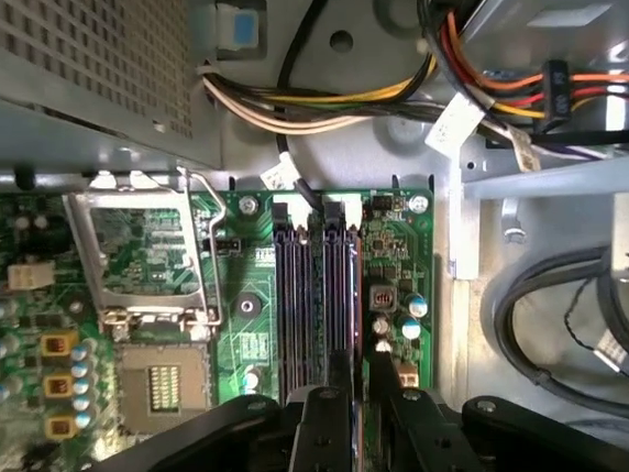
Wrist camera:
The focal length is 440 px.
Report the point-to-point distance between the spot at [519, 44] and the spot at [566, 144]. Answer in inches.
Answer: Just about 1.9 inches.
Report the point-to-point distance between the spot at [159, 146] and the spot at [91, 228]. Answer in inches.
Answer: Just about 2.7 inches.
Report the point-to-point distance between the spot at [455, 22] and the spot at [291, 240]. Answer in inches.
Answer: Just about 3.8 inches.
Depth of the spot at [566, 144] minus depth of the spot at [519, 44] in inches?
Answer: 1.0 inches farther.
Depth estimate for the spot at [159, 146], please. Answer in inches.
Answer: Approximately 4.9 inches.
In terms of distance to the camera, which is greater: the spot at [291, 240] or the spot at [598, 441]?
Answer: The spot at [291, 240] is farther.
Estimate the camera's range to the spot at [455, 22]. Answer in inches.
Answer: The depth is 5.4 inches.
From the viewpoint of this shot, is the spot at [91, 228] under 5 inches away? Reply YES or NO.
Answer: NO.
